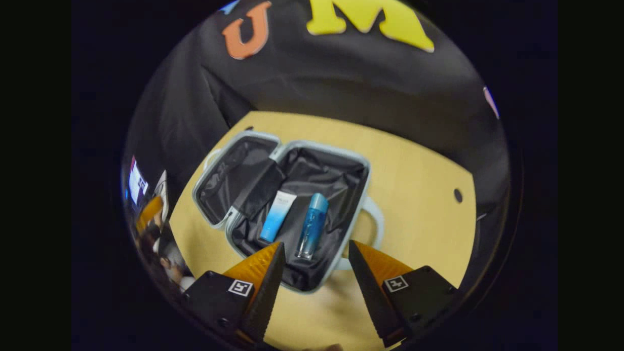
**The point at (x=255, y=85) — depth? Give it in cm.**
Estimated at 52.6 centimetres.

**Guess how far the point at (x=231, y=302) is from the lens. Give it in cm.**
I'd say 5.0 centimetres.

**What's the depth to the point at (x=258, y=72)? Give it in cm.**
That's 47.1 centimetres.

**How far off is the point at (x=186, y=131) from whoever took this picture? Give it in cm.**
Around 67.2 centimetres.

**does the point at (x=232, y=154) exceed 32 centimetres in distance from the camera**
yes

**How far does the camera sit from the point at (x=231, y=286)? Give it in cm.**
Roughly 6.2 centimetres from the viewpoint.

